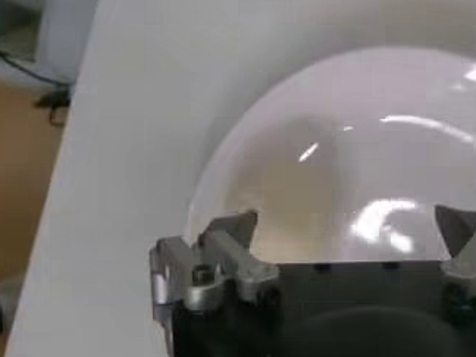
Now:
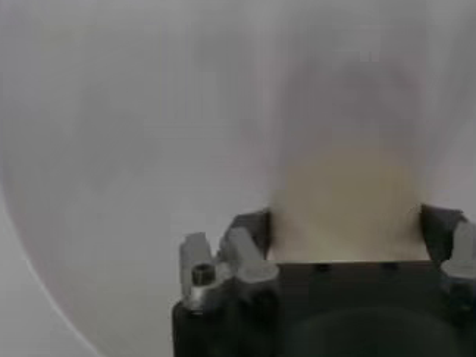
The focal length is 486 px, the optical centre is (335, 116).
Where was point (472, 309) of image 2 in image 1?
on the gripper
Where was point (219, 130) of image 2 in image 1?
hidden
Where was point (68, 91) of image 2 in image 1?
hidden
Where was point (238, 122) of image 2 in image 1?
hidden
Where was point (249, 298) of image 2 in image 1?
on the gripper
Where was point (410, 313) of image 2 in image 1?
on the gripper
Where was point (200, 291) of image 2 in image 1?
on the gripper
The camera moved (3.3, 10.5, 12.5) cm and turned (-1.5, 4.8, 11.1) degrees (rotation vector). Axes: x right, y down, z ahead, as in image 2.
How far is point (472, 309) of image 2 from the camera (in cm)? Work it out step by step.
In image 1: it moves with the camera, so can't triangulate
Depth by eye: about 14.5 cm
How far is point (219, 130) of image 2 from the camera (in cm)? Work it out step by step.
In image 1: hidden, so can't triangulate
Depth by eye: about 24.0 cm
